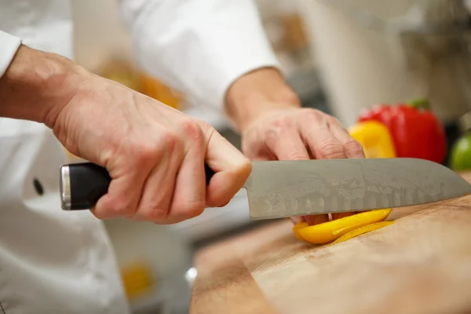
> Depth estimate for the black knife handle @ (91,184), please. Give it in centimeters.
46.1 centimeters
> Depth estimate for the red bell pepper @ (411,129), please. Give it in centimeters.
81.1 centimeters
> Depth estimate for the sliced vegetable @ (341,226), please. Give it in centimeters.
53.0 centimeters
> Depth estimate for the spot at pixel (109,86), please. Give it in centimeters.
46.8 centimeters
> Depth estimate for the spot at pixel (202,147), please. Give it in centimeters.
47.4 centimeters
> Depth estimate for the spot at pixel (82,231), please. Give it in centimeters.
61.6 centimeters
